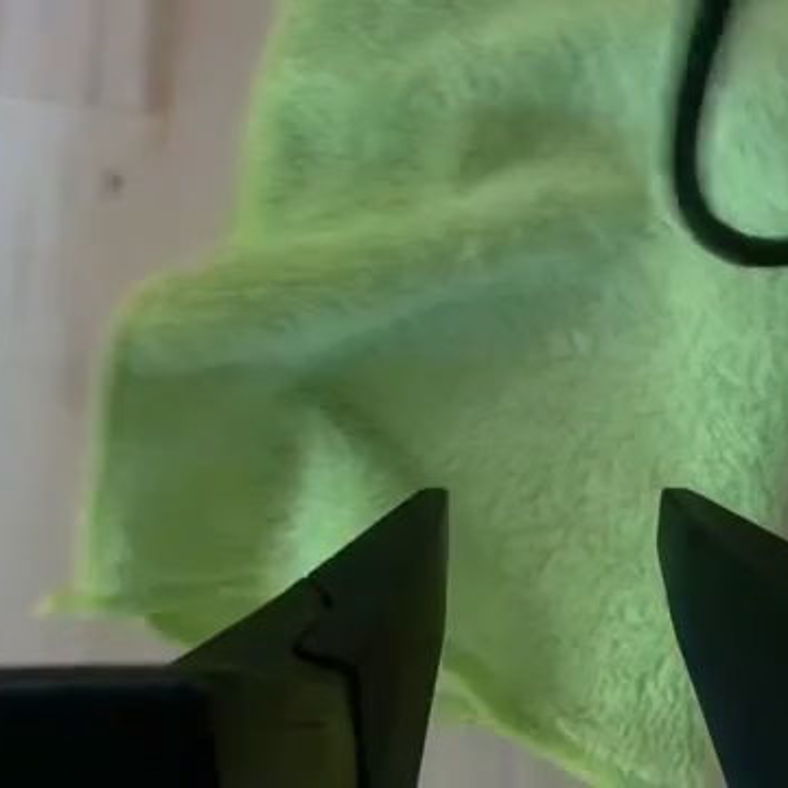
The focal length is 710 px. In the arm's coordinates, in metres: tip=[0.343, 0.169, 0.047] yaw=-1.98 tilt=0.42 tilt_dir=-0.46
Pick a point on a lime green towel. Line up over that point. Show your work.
Lime green towel: pixel (458, 325)
Going straight down, the gripper lands at: (540, 501)
Error right in the image ≈ -0.018 m
Error up in the image ≈ 0.040 m
Image right, in the arm's axes = (cos(yaw), sin(yaw)) = (cos(-1.98), sin(-1.98)) = (-0.398, -0.917)
Image up, in the arm's axes = (-sin(yaw), cos(yaw)) = (0.917, -0.398)
Move = error right · image right + error up · image up = -0.018 · (-0.398, -0.917) + 0.040 · (0.917, -0.398) = (0.044, 0.001) m
Goal = tip + move = (0.343, 0.169) + (0.044, 0.001) = (0.387, 0.170) m
Distance to move = √(0.044² + 0.001²) = 0.044 m
Lined up already (within 0.02 m)? 0.044 ≥ 0.02, so no
